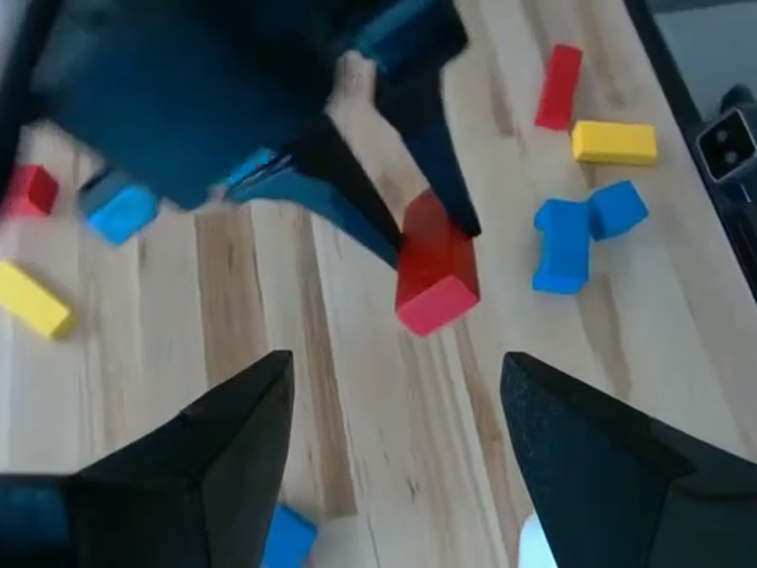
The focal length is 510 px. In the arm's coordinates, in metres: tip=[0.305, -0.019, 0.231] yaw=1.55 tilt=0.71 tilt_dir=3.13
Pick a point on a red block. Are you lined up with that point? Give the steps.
Red block: at (439, 278)
Where the gripper would land if lowered vertically: (378, 448)
Gap right in the image ≈ 0.016 m
Gap up in the image ≈ 0.044 m
Image right, in the arm's axes = (cos(yaw), sin(yaw)) = (cos(1.55), sin(1.55)) = (0.021, 1.000)
Image up, in the arm's axes = (-sin(yaw), cos(yaw)) = (-1.000, 0.021)
Move = gap right × image right + gap up × image up = 0.016 × (0.021, 1.000) + 0.044 × (-1.000, 0.021) = (-0.044, 0.017) m
New position = tip + move = (0.305, -0.019) + (-0.044, 0.017) = (0.261, -0.002) m
Length of the move = √((-0.044)² + 0.017²) = 0.047 m
Lined up (within 0.02 m)? 0.047 ≥ 0.02, so no
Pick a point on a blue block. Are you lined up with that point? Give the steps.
Blue block: at (617, 205)
Where the gripper would land if lowered vertically: (378, 448)
Gap right in the image ≈ 0.175 m
Gap up in the image ≈ 0.166 m
Image right, in the arm's axes = (cos(yaw), sin(yaw)) = (cos(1.55), sin(1.55)) = (0.021, 1.000)
Image up, in the arm's axes = (-sin(yaw), cos(yaw)) = (-1.000, 0.021)
Move = gap right × image right + gap up × image up = 0.175 × (0.021, 1.000) + 0.166 × (-1.000, 0.021) = (-0.162, 0.178) m
New position = tip + move = (0.305, -0.019) + (-0.162, 0.178) = (0.143, 0.159) m
Length of the move = √((-0.162)² + 0.178²) = 0.241 m
Lined up (within 0.02 m)? 0.241 ≥ 0.02, so no
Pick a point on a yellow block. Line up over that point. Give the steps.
Yellow block: at (11, 286)
Where the gripper would land if lowered vertically: (378, 448)
Gap right in the image ≈ -0.260 m
Gap up in the image ≈ 0.107 m
Image right, in the arm's axes = (cos(yaw), sin(yaw)) = (cos(1.55), sin(1.55)) = (0.021, 1.000)
Image up, in the arm's axes = (-sin(yaw), cos(yaw)) = (-1.000, 0.021)
Move = gap right × image right + gap up × image up = -0.260 × (0.021, 1.000) + 0.107 × (-1.000, 0.021) = (-0.112, -0.258) m
New position = tip + move = (0.305, -0.019) + (-0.112, -0.258) = (0.193, -0.277) m
Length of the move = √((-0.112)² + (-0.258)²) = 0.281 m
Lined up to begin with (within 0.02 m)? 0.281 ≥ 0.02, so no
